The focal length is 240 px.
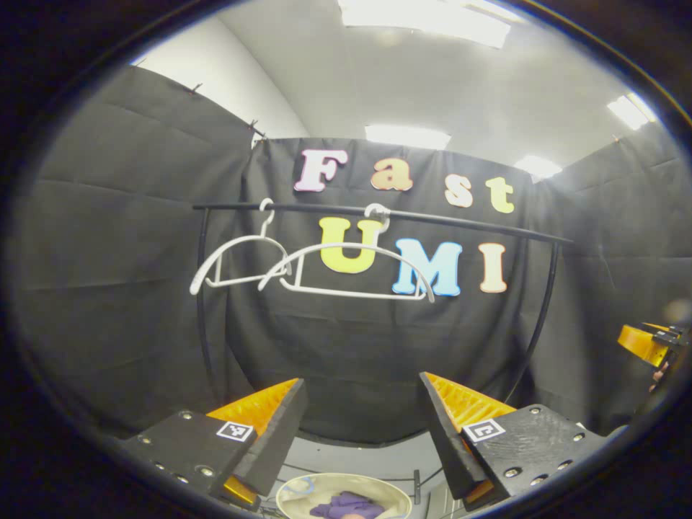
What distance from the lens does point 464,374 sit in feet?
3.263

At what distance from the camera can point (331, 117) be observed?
230.3cm

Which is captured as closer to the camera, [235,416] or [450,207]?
[235,416]

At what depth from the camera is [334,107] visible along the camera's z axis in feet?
6.868

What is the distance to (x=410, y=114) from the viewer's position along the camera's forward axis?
2.201 metres

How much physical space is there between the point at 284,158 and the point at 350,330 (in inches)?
46.58

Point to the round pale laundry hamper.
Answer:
(298, 490)

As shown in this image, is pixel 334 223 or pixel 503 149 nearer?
pixel 334 223

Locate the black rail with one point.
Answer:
[399, 215]

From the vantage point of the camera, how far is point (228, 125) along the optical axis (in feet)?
3.525

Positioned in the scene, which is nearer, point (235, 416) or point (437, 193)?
point (235, 416)

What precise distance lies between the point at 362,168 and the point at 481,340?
126.9cm

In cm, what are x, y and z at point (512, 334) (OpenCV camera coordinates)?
(87.9, 45.1, 93.0)

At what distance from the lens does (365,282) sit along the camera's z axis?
1091mm

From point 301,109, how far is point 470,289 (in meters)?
2.675

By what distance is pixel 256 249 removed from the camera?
3.673 ft

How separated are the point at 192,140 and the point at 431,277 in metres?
1.496

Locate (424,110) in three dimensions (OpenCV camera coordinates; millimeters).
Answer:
(902, -2001, 2057)

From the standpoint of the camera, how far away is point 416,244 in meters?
1.087

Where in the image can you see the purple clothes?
(345, 507)
